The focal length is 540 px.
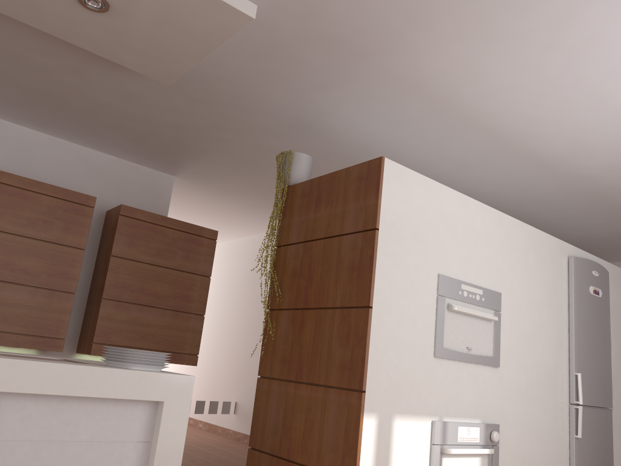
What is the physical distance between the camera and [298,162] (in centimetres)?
345

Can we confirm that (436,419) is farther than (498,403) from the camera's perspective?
No

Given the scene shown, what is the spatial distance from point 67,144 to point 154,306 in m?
1.54

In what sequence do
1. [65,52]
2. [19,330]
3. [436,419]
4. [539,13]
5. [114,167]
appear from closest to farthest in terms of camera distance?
[539,13] → [436,419] → [65,52] → [19,330] → [114,167]

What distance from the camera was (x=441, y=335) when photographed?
294cm

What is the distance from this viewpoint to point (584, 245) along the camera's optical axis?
5.80 metres

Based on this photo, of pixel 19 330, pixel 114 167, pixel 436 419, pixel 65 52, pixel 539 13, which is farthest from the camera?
pixel 114 167

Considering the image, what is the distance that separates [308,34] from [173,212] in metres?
4.08

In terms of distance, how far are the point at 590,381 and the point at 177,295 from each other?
128 inches

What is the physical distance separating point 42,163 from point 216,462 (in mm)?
2948

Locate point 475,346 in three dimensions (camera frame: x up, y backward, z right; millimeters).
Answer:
(-658, -3128, 961)

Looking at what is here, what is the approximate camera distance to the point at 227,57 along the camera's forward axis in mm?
3004

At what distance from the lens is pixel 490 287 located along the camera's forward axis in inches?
130

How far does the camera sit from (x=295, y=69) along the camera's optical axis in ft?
9.98

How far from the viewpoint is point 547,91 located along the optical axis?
2.98 meters

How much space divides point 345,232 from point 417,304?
544 millimetres

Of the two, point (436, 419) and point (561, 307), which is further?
point (561, 307)

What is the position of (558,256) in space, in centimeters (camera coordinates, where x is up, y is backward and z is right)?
(-17, -390, 180)

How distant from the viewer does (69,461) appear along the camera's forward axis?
178 cm

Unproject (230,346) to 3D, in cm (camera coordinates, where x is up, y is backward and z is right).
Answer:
(-143, -681, -101)

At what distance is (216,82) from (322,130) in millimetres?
840

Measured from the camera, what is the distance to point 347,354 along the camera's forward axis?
2683 millimetres

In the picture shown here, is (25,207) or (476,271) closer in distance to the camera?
(476,271)
